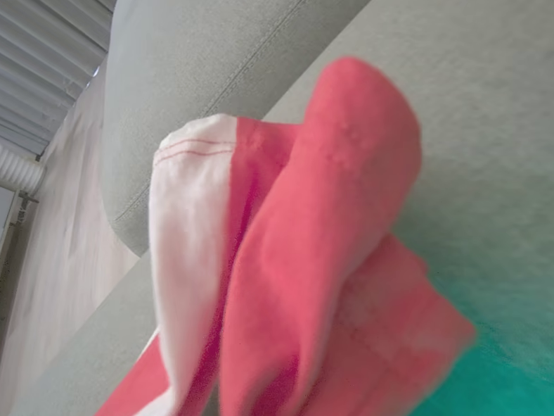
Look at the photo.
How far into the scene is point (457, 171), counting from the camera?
10.6 centimeters.

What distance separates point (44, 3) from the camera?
289.3 centimeters.

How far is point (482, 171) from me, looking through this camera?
10.0 centimeters.

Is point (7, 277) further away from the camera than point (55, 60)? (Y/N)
N.

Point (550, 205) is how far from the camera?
8.4 centimeters.

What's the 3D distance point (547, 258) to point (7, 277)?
312.4 centimeters.

